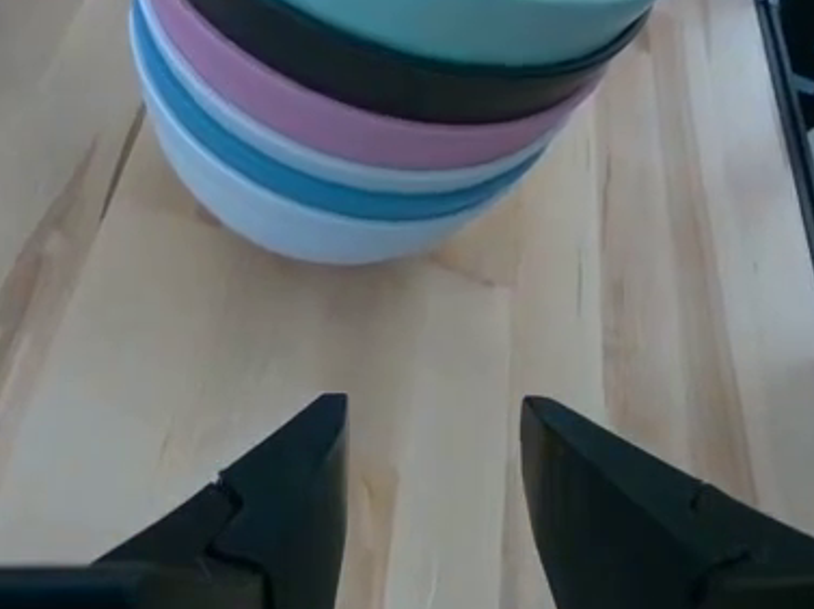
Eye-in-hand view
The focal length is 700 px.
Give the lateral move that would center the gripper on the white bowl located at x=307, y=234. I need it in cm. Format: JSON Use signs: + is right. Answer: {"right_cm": -3.1}
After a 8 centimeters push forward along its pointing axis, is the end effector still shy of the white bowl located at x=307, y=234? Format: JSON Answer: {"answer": true}
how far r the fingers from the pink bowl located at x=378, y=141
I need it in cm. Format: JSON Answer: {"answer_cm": 9.0}
